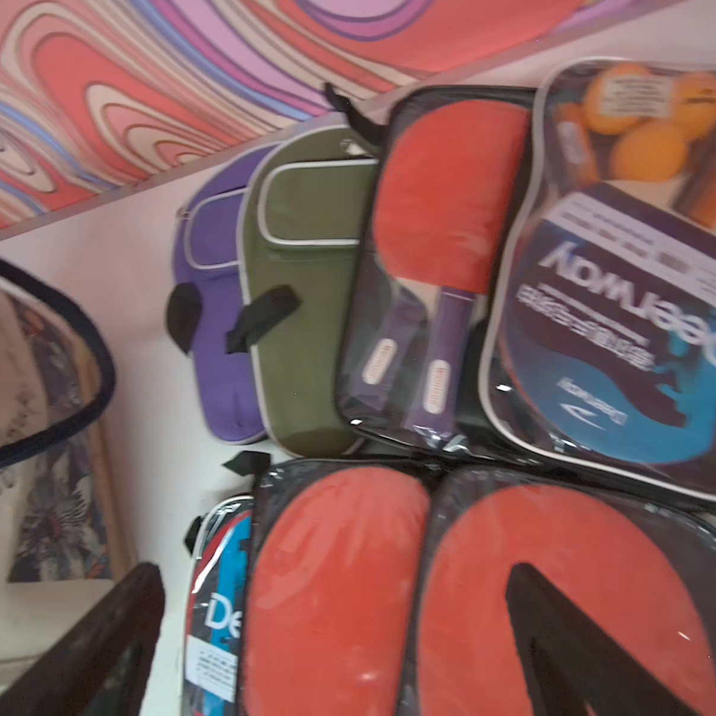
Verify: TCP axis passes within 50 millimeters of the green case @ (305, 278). yes
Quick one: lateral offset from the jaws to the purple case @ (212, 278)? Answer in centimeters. left 12.4 centimeters
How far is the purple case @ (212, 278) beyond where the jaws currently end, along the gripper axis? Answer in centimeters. roughly 33.2 centimeters
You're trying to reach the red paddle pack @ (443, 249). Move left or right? right
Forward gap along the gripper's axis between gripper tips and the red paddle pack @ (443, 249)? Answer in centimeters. roughly 24.0 centimeters
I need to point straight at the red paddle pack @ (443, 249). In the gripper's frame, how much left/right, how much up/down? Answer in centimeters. right 8.0 centimeters and up 2.2 centimeters
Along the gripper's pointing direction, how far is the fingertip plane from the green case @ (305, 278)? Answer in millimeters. roughly 276 millimeters
